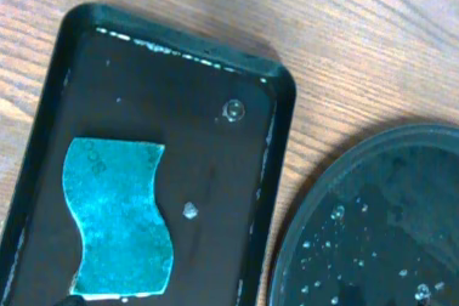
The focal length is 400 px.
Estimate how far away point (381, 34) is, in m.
0.413
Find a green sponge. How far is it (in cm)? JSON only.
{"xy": [108, 174], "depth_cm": 29.0}
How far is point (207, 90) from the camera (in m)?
0.345
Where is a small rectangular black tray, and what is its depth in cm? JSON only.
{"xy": [143, 80], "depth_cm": 32.9}
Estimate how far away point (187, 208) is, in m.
0.333
